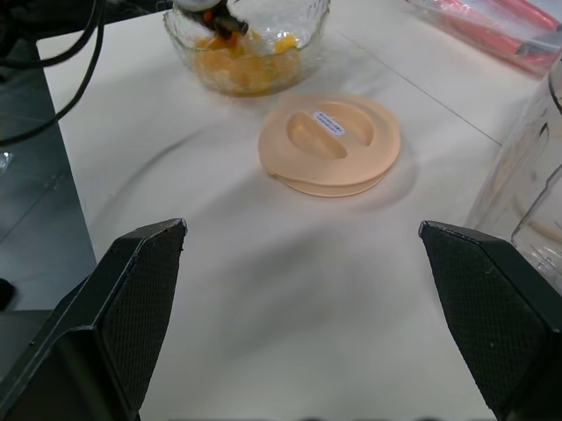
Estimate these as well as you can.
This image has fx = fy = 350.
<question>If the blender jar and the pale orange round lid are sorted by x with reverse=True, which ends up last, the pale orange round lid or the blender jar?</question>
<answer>the pale orange round lid</answer>
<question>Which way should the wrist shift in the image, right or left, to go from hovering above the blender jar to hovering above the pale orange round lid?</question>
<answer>left</answer>
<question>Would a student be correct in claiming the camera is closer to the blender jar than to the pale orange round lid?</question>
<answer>yes</answer>
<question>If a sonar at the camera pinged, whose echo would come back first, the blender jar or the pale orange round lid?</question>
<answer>the blender jar</answer>
